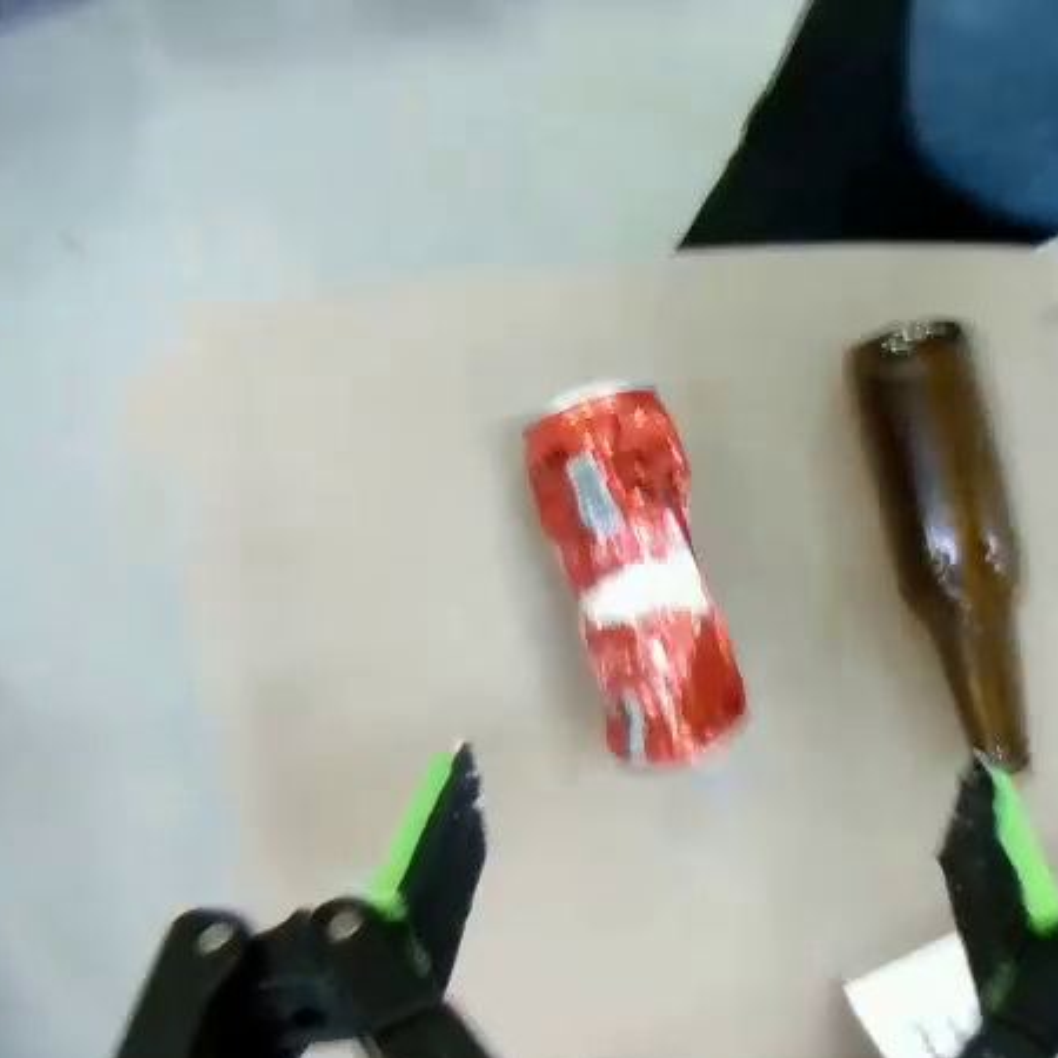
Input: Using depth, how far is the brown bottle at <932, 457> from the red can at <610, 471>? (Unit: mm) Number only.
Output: 128
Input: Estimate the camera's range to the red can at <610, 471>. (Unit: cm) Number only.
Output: 28.1
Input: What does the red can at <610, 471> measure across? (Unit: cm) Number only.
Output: 4.2
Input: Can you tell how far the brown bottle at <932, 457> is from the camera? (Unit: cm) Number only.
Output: 31.7
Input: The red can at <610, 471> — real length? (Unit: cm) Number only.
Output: 13.0
